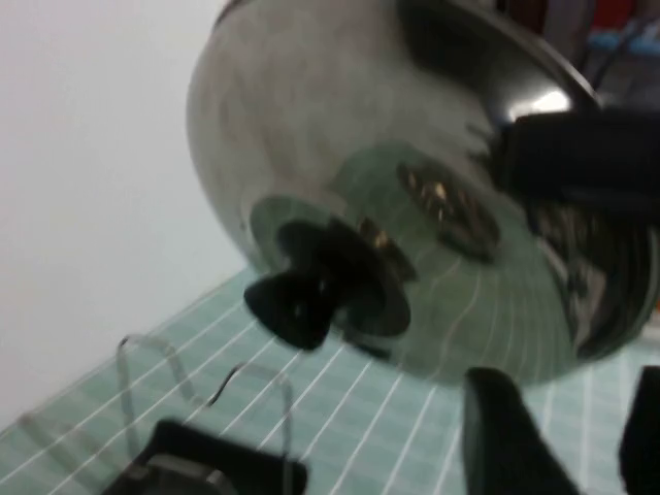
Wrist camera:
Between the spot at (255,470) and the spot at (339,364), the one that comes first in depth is the spot at (255,470).
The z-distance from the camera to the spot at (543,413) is 27 inches.
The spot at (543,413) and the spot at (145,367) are 18 inches apart.
